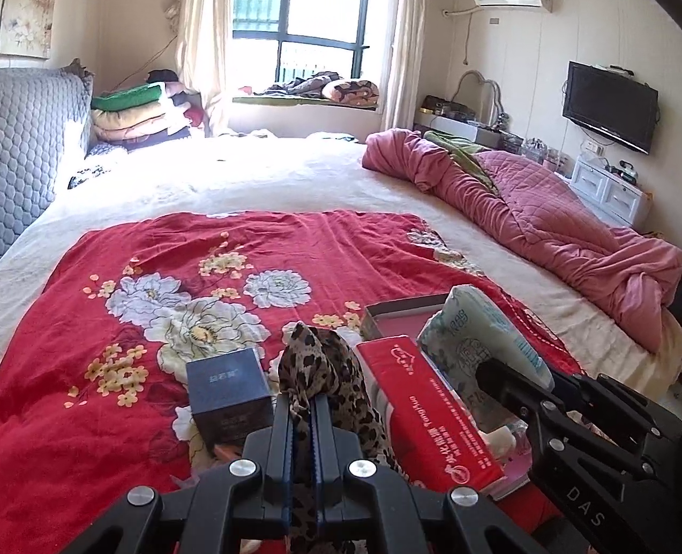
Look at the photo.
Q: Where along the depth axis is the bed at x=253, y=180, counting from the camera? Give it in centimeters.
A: 101.0 cm.
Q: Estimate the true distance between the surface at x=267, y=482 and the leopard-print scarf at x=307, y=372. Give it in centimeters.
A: The distance is about 4.8 cm.
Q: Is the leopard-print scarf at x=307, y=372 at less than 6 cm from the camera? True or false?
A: false
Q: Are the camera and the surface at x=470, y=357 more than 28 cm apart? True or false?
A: false
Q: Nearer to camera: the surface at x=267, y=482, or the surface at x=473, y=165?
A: Going with the surface at x=267, y=482.
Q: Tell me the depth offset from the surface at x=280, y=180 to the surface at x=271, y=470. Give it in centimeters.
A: Around -95.7 cm, I think.
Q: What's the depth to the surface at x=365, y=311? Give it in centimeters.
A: Maybe 44.4 cm.
